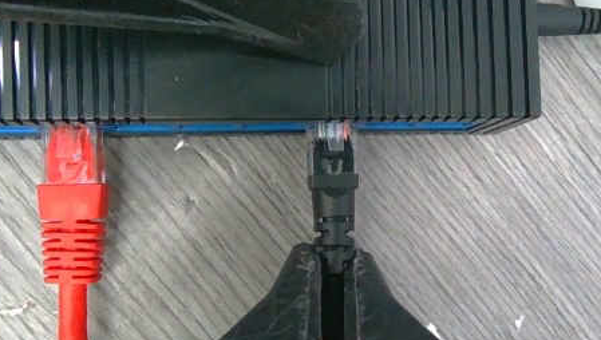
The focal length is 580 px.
Straight-line distance, pixel (331, 299) to the switch port at (329, 131): 4 cm.
In camera coordinates, the plug at (332, 172) has a depth of 13 cm.
The camera is separated from pixel (285, 42) by 11 cm.
Pixel (479, 255) has a depth from the camera of 16 cm.
In this photo, of pixel (331, 299) and the switch port at (329, 131), the more distant one is the switch port at (329, 131).
Measured from the camera, the farther of pixel (564, 241) and pixel (67, 287) is pixel (564, 241).
Relative to the camera, pixel (518, 60) sits at a depth of 13 cm.
